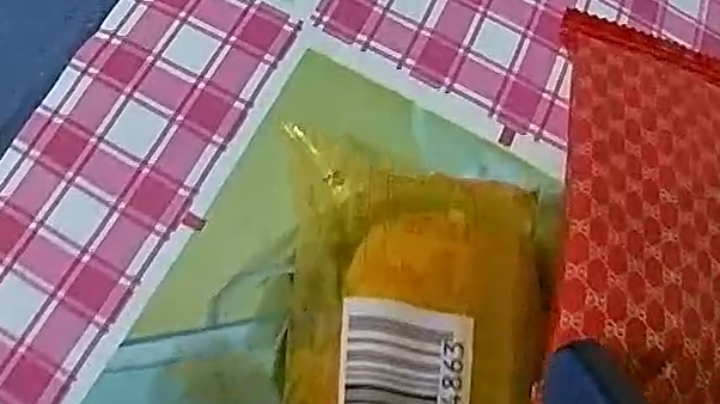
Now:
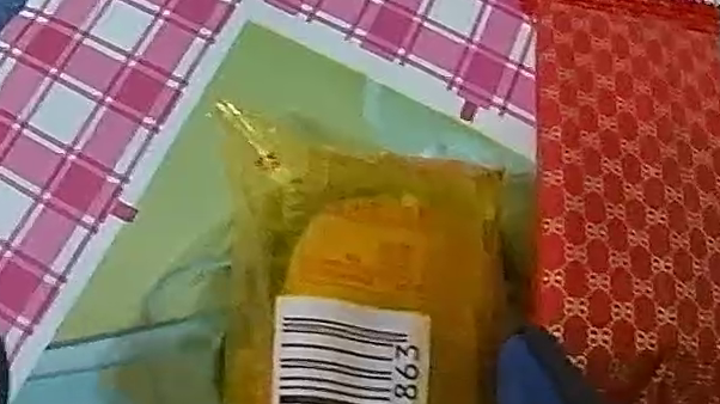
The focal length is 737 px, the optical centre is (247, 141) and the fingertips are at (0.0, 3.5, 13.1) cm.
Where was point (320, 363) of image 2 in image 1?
[380, 356]
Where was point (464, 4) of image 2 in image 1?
[505, 37]
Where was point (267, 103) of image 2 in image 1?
[325, 124]
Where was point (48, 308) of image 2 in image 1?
[123, 308]
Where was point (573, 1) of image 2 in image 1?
[606, 39]
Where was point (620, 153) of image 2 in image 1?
[641, 177]
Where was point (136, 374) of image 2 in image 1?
[202, 369]
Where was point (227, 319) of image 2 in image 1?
[290, 320]
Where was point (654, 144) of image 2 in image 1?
[672, 173]
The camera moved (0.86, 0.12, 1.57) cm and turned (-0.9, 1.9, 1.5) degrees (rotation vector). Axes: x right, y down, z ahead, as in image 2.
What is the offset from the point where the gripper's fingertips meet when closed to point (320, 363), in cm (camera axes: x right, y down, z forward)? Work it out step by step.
Match in image 1: (380, 356)
Lens distortion: too large to triangulate
Estimated depth: about 10.1 cm
Right of the camera: about 1.0 cm
Down from the camera: about 3.2 cm
Offset = (right, down, depth) - fingertips = (1.0, 3.2, 10.1) - (0.0, 3.5, 13.1) = (1.0, -0.3, -3.0) cm
Would the fingertips close on that exact spot? maybe
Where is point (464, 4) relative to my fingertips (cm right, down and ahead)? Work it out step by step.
Match in image 1: (505, 37)
Lens distortion: small
With the camera's turn undone = (505, 37) rotated by (0.9, -1.9, -1.5) degrees = (476, 20)
Disparity in y = 20 - 4 = 16 px
Pixels from centre = 20 - 141 = -121 px
Depth = (focal length * move down - pixels from centre * move ahead) / disparity = (737 * 0.12 - (-121) * 1.57) / 16 = (88.44 - (-189.97)) / 16 = 278.41 / 16 = 17.4 cm
Right of the camera: about 5.4 cm
Down from the camera: about -3.4 cm
Offset = (right, down, depth) - fingertips = (5.4, -3.4, 17.4) - (0.0, 3.5, 13.1) = (5.4, -6.9, 4.3) cm
Would the fingertips close on that exact spot? no
